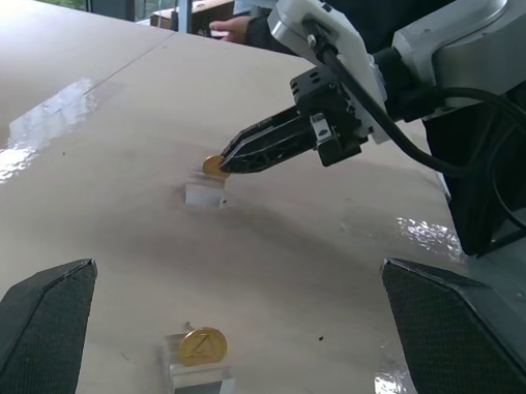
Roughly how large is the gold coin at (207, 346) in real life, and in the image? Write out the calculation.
True size ≈ 2.2 cm
Edge pixels: (179, 346), (226, 346)
Size in the image = 226 - 179 = 47 px
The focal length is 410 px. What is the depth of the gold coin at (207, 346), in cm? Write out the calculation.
Distance = focal length × true size / size in the image = 410 × 2.2 / 47 = 19.2 cm
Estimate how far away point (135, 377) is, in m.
0.192
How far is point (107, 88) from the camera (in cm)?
43.8
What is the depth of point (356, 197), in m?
0.337
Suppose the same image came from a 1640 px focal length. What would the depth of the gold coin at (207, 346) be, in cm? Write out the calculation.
Distance = focal length × true size / size in the image = 1640 × 2.2 / 47 = 76.8 cm
